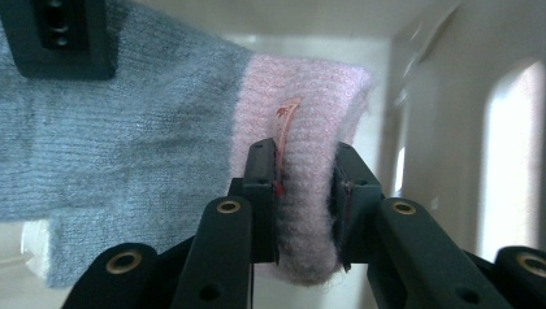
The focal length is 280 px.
Which would the camera see as farther away: point x=81, y=210 or point x=460, y=52?
Point x=460, y=52
Straight-line distance, point x=267, y=192 to the knitted glove @ x=129, y=147?
About 2.5 inches
depth from camera for point x=308, y=52
About 6.7 inches
